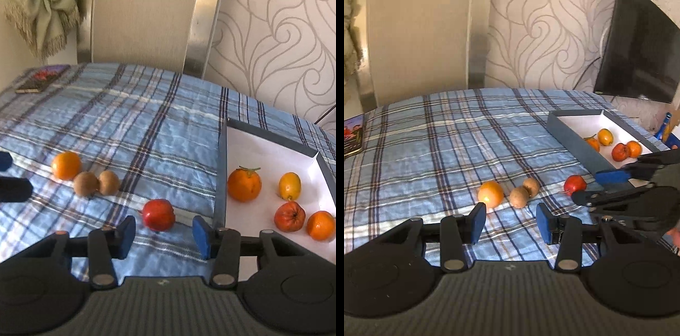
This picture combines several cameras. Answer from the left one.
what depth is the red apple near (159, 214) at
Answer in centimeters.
Roughly 17.0 cm.
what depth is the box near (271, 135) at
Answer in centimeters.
Roughly 27.0 cm.
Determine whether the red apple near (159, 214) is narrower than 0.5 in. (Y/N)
N.
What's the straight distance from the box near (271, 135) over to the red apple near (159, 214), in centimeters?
Roughly 21.0 cm.
